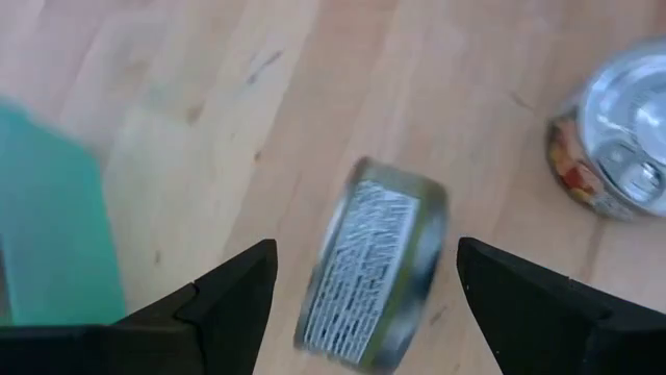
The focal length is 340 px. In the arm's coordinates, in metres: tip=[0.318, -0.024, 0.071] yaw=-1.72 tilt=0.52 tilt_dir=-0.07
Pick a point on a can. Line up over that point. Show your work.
Can: pixel (607, 128)
Spot straight below the gripper: (367, 250)
Gap right in the image ~ 0.111 m
Gap up in the image ~ 0.053 m
Image right, in the arm's axes = (cos(yaw), sin(yaw)) = (cos(-1.72), sin(-1.72)) = (-0.149, -0.989)
Image up, in the arm's axes = (-sin(yaw), cos(yaw)) = (0.989, -0.149)
Move = gap right * image right + gap up * image up = 0.111 * (-0.149, -0.989) + 0.053 * (0.989, -0.149) = (0.036, -0.118) m
New position = tip + move = (0.318, -0.024) + (0.036, -0.118) = (0.354, -0.142) m
Length of the move = sqrt(0.036**2 + (-0.118)**2) = 0.123 m
Lined up before the move (within 0.02 m)? 0.123 >= 0.02, so no
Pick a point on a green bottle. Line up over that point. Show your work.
Green bottle: pixel (60, 277)
Spot straight below the gripper: (367, 250)
Gap right in the image ~ -0.146 m
Gap up in the image ~ -0.014 m
Image right, in the arm's axes = (cos(yaw), sin(yaw)) = (cos(-1.72), sin(-1.72)) = (-0.149, -0.989)
Image up, in the arm's axes = (-sin(yaw), cos(yaw)) = (0.989, -0.149)
Move = gap right * image right + gap up * image up = -0.146 * (-0.149, -0.989) + (-0.014) * (0.989, -0.149) = (0.008, 0.146) m
New position = tip + move = (0.318, -0.024) + (0.008, 0.146) = (0.326, 0.122) m
Length of the move = sqrt(0.008**2 + 0.146**2) = 0.146 m
Lined up before the move (within 0.02 m)? 0.146 >= 0.02, so no
